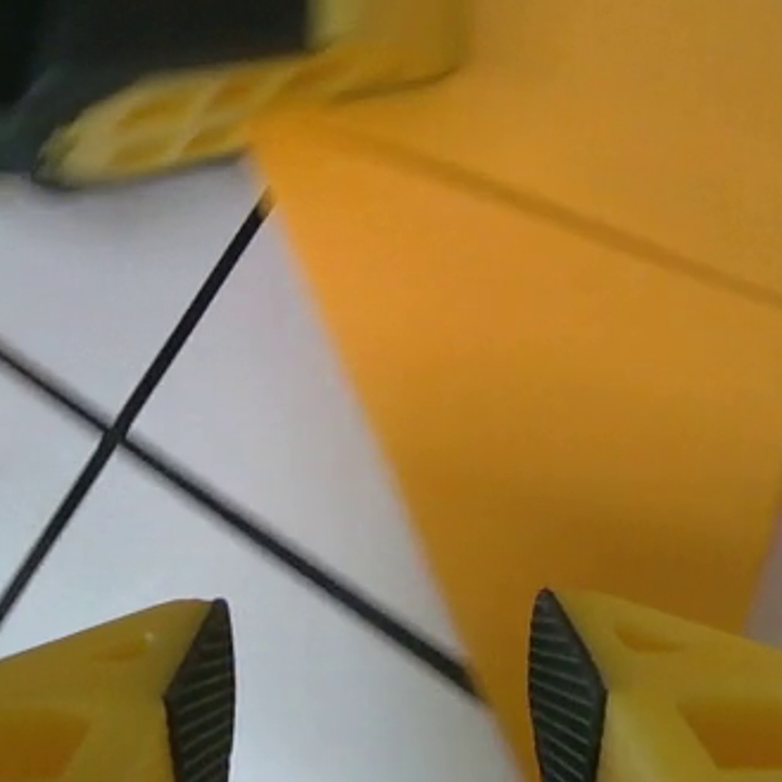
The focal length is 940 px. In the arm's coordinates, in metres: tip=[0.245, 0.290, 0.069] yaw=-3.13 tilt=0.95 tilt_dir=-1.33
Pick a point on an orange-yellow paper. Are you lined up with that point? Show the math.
Orange-yellow paper: at (578, 248)
Where the gripper would land if lowered straight down: (501, 682)
Gap right in the image ≈ 0.020 m
Gap up in the image ≈ 0.067 m
Image right, in the arm's axes = (cos(yaw), sin(yaw)) = (cos(-3.13), sin(-3.13)) = (-1.000, -0.012)
Image up, in the arm's axes = (-sin(yaw), cos(yaw)) = (0.012, -1.000)
Move = gap right × image right + gap up × image up = 0.020 × (-1.000, -0.012) + 0.067 × (0.012, -1.000) = (-0.019, -0.067) m
Target = tip + move = (0.245, 0.290) + (-0.019, -0.067) = (0.226, 0.223) m
Length of the move = √((-0.019)² + (-0.067)²) = 0.070 m
Lined up (within 0.02 m)? 0.070 ≥ 0.02, so no
